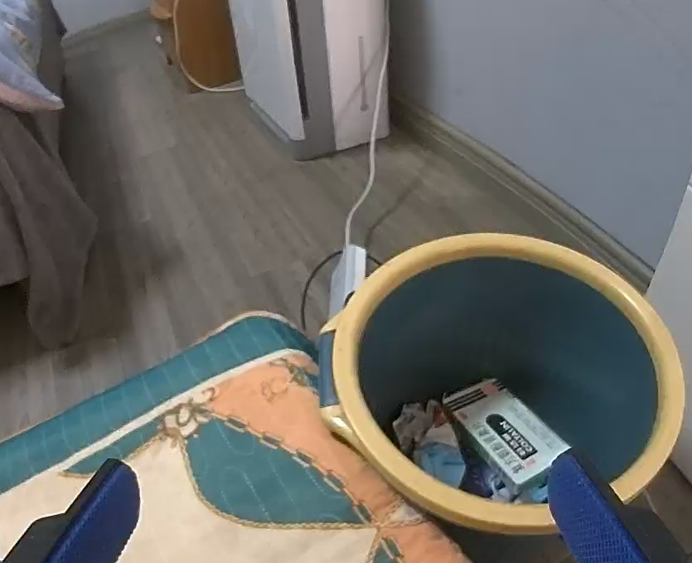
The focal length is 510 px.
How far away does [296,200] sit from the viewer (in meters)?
0.992

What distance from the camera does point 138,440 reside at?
1.109 feet

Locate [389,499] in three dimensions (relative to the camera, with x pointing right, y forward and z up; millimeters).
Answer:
(28, 298, -136)

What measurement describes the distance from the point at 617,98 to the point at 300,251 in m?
0.568

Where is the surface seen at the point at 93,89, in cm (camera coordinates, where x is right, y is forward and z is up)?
(-97.5, 171.3, 75.9)

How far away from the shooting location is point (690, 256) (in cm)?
42.6

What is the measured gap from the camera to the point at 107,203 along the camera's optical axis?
1058mm

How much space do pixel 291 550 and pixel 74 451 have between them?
183mm

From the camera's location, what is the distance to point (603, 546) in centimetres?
7.6

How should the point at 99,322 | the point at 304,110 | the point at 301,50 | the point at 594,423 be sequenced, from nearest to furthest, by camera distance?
the point at 594,423
the point at 99,322
the point at 301,50
the point at 304,110

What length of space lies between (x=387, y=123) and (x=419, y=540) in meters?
1.009

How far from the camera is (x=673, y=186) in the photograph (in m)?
0.590

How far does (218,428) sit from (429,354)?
218mm

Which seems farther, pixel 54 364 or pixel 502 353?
pixel 54 364

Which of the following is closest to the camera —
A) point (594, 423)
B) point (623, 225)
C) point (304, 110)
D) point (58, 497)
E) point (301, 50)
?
point (58, 497)

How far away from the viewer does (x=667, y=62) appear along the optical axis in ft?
1.700

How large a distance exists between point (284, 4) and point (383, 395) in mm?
773

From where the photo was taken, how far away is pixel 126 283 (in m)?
0.843

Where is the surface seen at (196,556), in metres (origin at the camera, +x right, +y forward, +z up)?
(-0.095, 0.278, -0.172)

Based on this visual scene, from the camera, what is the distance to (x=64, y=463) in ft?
1.060

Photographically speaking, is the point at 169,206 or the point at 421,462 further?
the point at 169,206

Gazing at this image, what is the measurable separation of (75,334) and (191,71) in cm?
104.6

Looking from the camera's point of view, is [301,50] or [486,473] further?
[301,50]
